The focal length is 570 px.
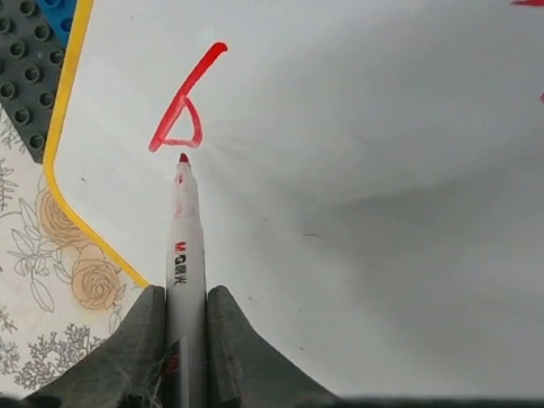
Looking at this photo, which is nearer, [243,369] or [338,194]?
[243,369]

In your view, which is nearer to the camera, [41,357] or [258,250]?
[258,250]

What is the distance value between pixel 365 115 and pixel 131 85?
8.7 centimetres

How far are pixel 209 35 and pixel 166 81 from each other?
26mm

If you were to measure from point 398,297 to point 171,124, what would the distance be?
9.6 centimetres

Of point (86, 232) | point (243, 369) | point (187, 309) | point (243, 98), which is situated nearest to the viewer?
point (243, 369)

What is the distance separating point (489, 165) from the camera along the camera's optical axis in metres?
0.151

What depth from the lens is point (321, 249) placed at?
0.195 meters

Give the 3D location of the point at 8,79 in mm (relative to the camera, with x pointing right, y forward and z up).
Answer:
(-140, 286, 67)

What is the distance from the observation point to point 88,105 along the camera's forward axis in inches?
8.53

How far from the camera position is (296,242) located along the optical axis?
0.198 metres

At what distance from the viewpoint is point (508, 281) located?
16.5 centimetres

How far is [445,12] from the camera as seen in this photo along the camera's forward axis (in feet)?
0.451

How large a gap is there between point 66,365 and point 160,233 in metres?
0.108

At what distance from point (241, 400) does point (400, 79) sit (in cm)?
10.2

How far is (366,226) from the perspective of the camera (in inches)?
7.09

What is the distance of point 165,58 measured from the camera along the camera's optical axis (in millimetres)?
186

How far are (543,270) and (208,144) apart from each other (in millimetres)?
107

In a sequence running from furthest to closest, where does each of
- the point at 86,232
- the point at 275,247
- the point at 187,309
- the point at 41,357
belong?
the point at 41,357 > the point at 86,232 > the point at 275,247 > the point at 187,309

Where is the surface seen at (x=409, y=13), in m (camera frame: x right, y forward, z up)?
(0.032, 0.141, 0.045)

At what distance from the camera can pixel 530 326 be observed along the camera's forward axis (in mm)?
169

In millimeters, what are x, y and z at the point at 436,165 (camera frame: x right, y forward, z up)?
(43, 158, 10)

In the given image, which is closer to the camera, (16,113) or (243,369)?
(243,369)
